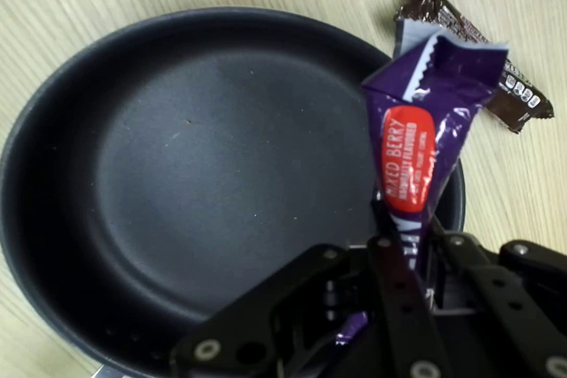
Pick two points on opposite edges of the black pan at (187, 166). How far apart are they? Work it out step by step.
Physical size ~ 24.4 cm
Edges: (19, 284), (371, 46)
Size in the image = sqrt((371 - 19)**2 + (284 - 46)**2) = 425 px
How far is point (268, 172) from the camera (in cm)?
28.3
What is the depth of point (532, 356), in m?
0.072
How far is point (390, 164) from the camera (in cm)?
13.6
